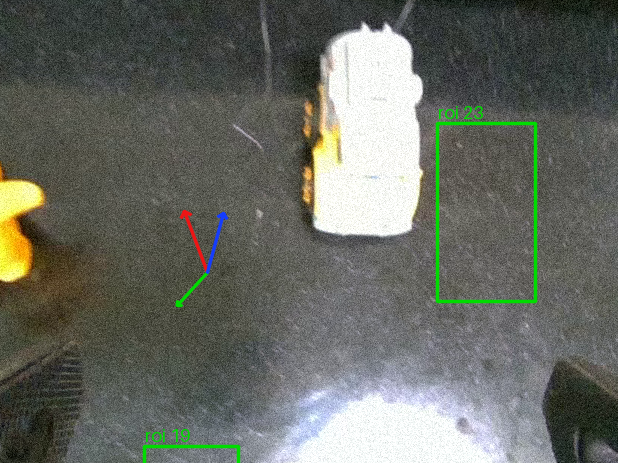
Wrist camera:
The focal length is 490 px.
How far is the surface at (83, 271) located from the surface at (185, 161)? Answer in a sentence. The real-world distance between the surface at (83, 271) and the surface at (185, 161) is approximately 8.9 centimetres.
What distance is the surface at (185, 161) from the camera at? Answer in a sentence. Seen from the camera, the surface at (185, 161) lies at a depth of 29.9 centimetres.
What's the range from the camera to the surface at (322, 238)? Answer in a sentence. Measured from the camera, the surface at (322, 238) is 29.8 centimetres away.
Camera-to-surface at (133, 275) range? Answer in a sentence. Along the camera's viewing axis, the surface at (133, 275) is 27.8 centimetres out.
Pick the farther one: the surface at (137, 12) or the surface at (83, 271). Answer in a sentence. Between the surface at (137, 12) and the surface at (83, 271), the greater distance from the camera belongs to the surface at (137, 12).
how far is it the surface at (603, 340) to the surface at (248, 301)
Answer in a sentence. The distance of the surface at (603, 340) from the surface at (248, 301) is about 21.8 centimetres.
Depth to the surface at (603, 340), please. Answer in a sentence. In this image, the depth of the surface at (603, 340) is roughly 30.4 centimetres.
